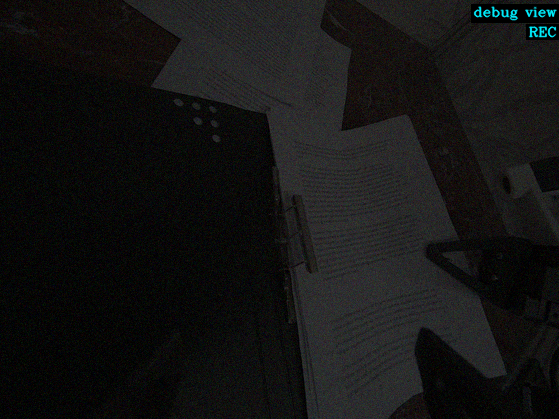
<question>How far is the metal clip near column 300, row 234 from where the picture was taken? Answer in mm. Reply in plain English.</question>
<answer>The distance between the lens and the metal clip near column 300, row 234 is 213 mm.</answer>
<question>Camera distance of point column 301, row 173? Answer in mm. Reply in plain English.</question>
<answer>Measured from the camera, point column 301, row 173 is 260 mm away.</answer>
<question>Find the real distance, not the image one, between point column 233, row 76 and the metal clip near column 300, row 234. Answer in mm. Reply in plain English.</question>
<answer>Between point column 233, row 76 and the metal clip near column 300, row 234, the distance is 177 mm.</answer>
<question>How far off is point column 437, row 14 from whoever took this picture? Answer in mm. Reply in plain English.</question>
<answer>The scene depth at point column 437, row 14 is 591 mm.</answer>
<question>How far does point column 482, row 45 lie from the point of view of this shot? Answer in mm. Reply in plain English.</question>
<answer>Relative to the camera, point column 482, row 45 sits at a depth of 598 mm.</answer>
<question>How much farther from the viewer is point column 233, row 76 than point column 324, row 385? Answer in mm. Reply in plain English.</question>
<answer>Relative to point column 324, row 385, point column 233, row 76 is further back by 60 mm.</answer>
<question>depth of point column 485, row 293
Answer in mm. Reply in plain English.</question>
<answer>The camera is separated from point column 485, row 293 by 221 mm.</answer>
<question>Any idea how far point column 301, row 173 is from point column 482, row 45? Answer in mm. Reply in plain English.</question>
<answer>The 3D distance between point column 301, row 173 and point column 482, row 45 comes to 738 mm.</answer>
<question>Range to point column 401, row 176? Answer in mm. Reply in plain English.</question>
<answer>Point column 401, row 176 has a depth from the camera of 324 mm.</answer>
